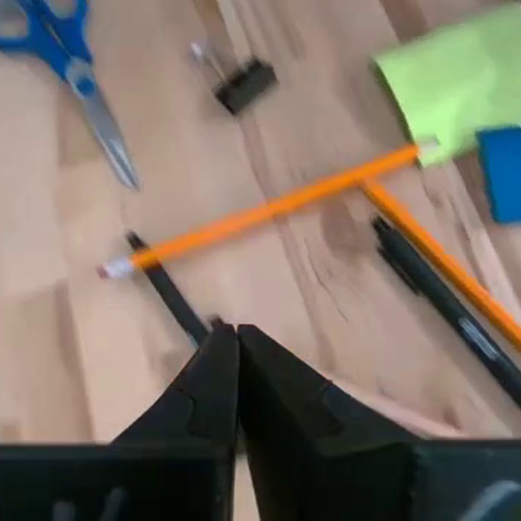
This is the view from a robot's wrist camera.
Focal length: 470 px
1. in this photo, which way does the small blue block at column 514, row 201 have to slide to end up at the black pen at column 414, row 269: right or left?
left
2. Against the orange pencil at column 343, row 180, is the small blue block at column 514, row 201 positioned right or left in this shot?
right
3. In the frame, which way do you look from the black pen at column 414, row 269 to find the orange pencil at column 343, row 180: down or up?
up
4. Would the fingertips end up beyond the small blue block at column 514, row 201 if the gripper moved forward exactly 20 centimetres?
Yes.
